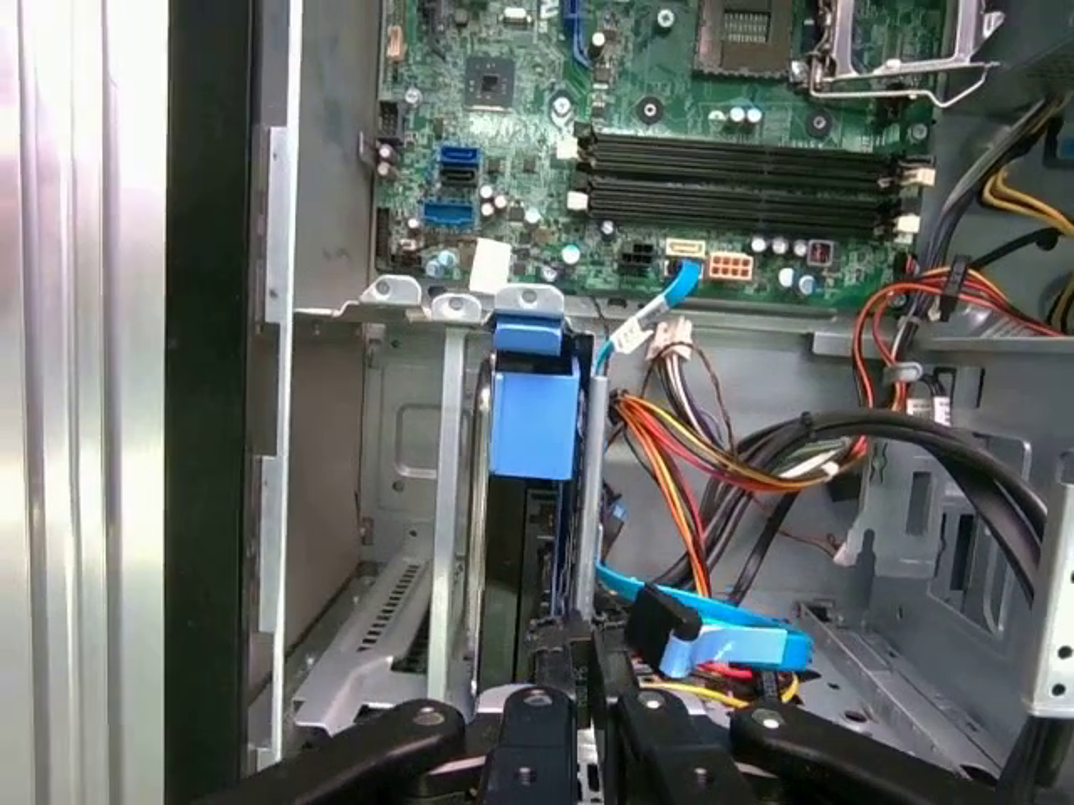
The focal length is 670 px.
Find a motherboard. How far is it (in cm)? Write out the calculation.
Location: (606, 141)
Edge pixels: (380, 129), (928, 161)
Apparent size = √((928 − 380)² + (161 − 129)²) = 549 px
Physical size ≈ 24.0 cm
Depth = focal length × physical size / apparent size = 670 × 24.0 / 549 = 29.3 cm
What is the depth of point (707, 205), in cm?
29.5
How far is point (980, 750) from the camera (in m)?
0.22
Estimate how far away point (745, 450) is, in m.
0.28
